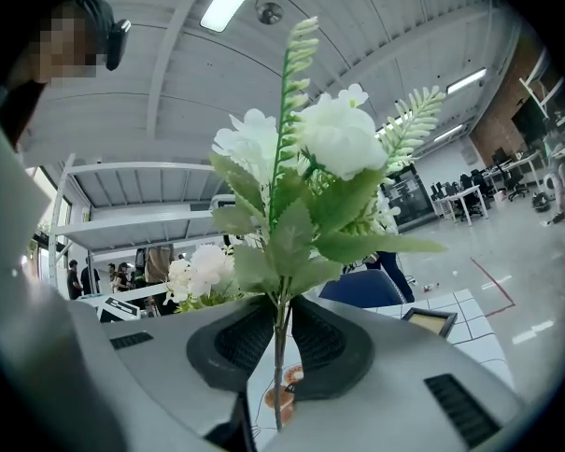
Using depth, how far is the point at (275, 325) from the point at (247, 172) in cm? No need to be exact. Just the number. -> 12
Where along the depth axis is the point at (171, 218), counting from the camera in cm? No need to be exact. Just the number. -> 77
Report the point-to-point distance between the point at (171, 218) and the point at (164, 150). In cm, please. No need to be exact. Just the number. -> 148
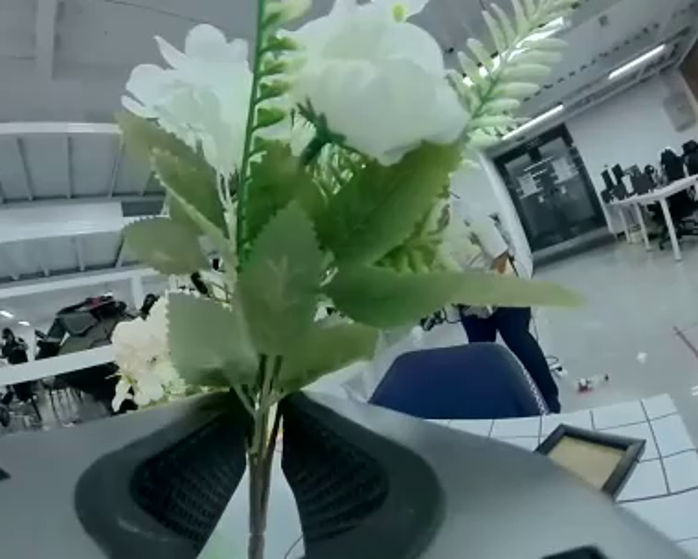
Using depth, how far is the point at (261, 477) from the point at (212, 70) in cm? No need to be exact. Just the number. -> 16
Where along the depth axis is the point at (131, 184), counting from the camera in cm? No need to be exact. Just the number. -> 112
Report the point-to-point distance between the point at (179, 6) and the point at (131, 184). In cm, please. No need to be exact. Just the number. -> 120
